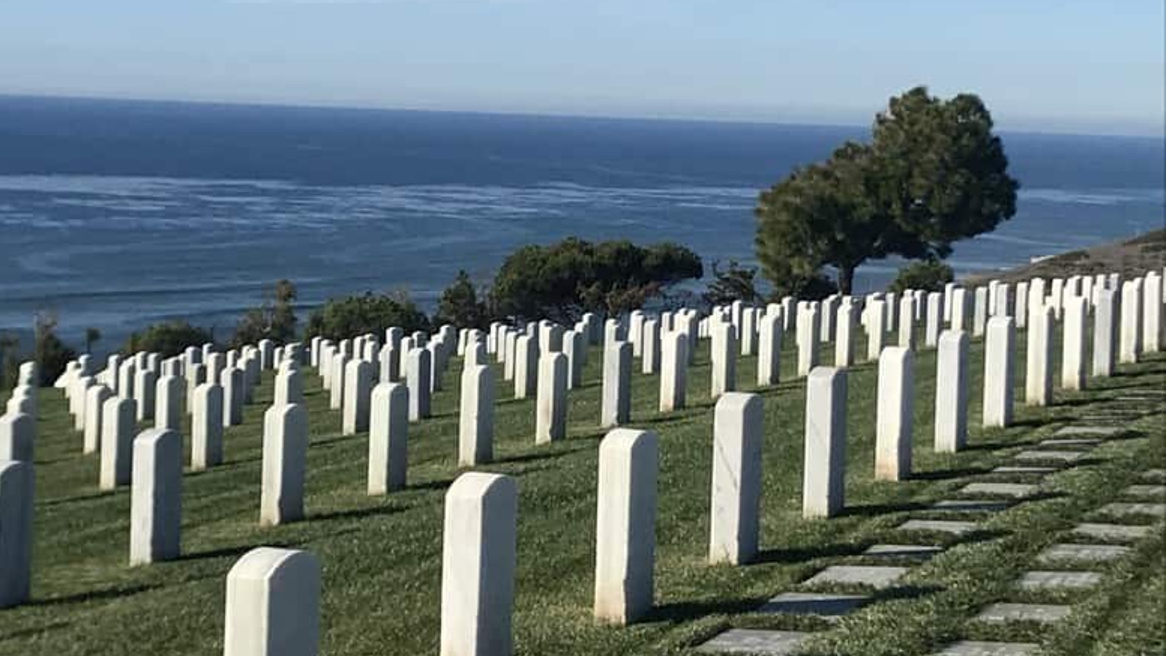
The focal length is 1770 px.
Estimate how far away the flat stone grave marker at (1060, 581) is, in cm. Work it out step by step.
Opposite edges: (1019, 580), (1100, 580)
Real size parallel to the image plane ≈ 35.9 cm
Apparent size = 1100 - 1019 = 81 px
Depth = focal length × real size / apparent size = 1770 × 35.9 / 81 = 784.5 cm
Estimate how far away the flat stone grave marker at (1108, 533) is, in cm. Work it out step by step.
Opposite edges: (1072, 529), (1149, 535)
Real size parallel to the image plane ≈ 39.2 cm
Apparent size = √((1149 - 1072)² + (535 - 529)²) = 77 px
Depth = focal length × real size / apparent size = 1770 × 39.2 / 77 = 901.1 cm
